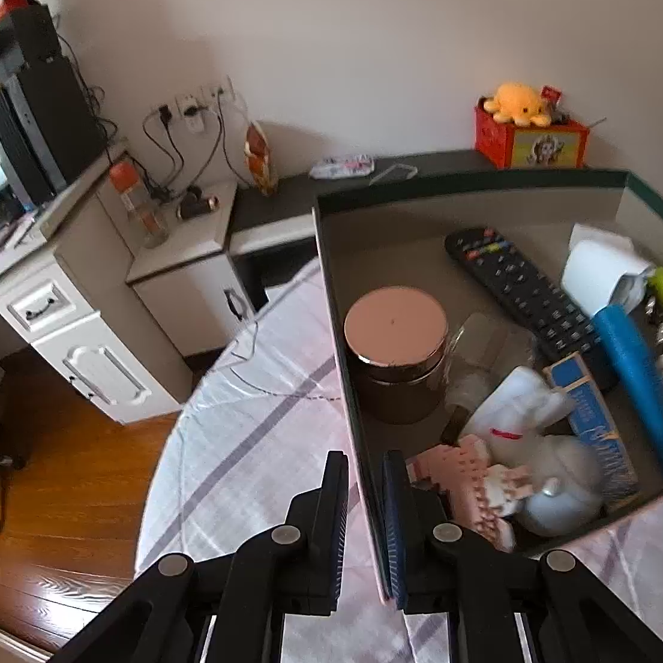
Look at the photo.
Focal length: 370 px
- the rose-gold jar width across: 1.5 inches
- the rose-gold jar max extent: 2.5 inches
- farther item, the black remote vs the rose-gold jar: the black remote
